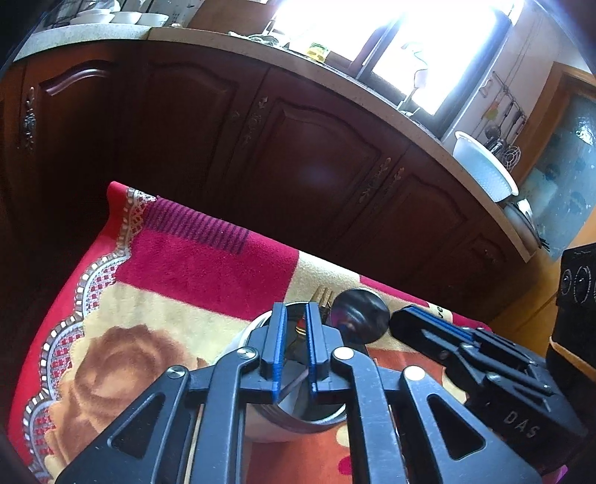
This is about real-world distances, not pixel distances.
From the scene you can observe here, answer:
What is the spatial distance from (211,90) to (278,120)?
20.1cm

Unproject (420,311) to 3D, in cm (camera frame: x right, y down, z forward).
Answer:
(7.6, 3.9, 12.6)

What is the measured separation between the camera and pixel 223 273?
9.84 inches

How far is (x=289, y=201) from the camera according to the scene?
0.66m

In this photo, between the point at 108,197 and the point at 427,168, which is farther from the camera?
the point at 427,168

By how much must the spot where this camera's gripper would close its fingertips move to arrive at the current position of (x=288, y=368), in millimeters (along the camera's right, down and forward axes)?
(-6, 36, -5)

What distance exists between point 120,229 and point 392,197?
657 mm

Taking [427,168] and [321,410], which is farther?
[427,168]

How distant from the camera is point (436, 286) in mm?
852

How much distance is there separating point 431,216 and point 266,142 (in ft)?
1.81

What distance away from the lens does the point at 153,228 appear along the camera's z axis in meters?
0.23

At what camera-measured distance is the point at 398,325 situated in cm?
11.8

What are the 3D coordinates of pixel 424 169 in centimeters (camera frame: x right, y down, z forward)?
(35.7, -22.9, 54.8)

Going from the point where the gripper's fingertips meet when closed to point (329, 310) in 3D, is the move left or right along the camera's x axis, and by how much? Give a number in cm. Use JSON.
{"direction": "right", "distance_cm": 2.1}

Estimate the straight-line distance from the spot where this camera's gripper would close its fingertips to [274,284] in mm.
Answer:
142

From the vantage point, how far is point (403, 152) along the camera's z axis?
527 millimetres

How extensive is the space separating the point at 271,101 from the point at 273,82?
0.05m

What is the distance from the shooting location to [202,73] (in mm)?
420

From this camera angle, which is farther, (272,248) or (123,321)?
(272,248)

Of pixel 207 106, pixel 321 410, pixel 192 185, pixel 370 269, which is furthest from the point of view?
pixel 370 269

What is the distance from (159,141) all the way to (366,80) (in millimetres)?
944

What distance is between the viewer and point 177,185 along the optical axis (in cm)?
63.6

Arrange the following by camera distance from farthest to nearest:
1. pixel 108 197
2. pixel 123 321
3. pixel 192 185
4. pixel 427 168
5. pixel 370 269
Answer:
pixel 370 269, pixel 192 185, pixel 427 168, pixel 108 197, pixel 123 321

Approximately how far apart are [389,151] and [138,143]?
74.4cm

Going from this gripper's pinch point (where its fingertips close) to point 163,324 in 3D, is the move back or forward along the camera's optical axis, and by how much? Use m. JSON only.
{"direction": "forward", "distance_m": 0.066}

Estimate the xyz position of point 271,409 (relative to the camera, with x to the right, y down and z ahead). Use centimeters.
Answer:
(-1.4, 8.1, 9.6)

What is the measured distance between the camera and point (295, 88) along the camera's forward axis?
45.2 centimetres
